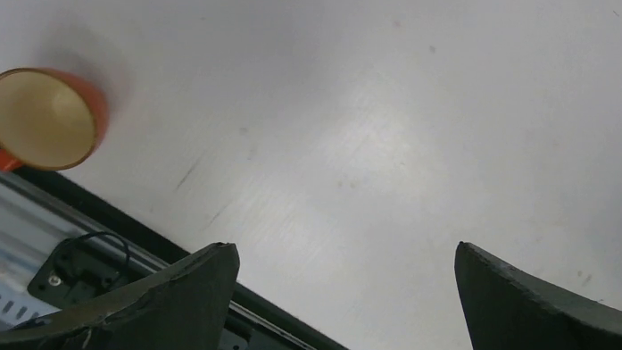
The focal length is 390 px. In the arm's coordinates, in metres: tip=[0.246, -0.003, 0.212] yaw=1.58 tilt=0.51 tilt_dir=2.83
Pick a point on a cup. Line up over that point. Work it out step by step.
Cup: pixel (43, 105)
Where the gripper would land: (305, 135)
Gap right in the image ≈ -0.174 m
Gap up in the image ≈ 0.036 m
Image right, in the arm's axes = (cos(yaw), sin(yaw)) = (cos(1.58), sin(1.58)) = (-0.009, 1.000)
Image up, in the arm's axes = (-sin(yaw), cos(yaw)) = (-1.000, -0.009)
Move = gap right × image right + gap up × image up = -0.174 × (-0.009, 1.000) + 0.036 × (-1.000, -0.009) = (-0.034, -0.174) m
Target = tip + move = (0.246, -0.003) + (-0.034, -0.174) = (0.212, -0.177) m
Length of the move = √((-0.034)² + (-0.174)²) = 0.177 m
Lined up before the move (within 0.02 m)? 0.177 ≥ 0.02, so no
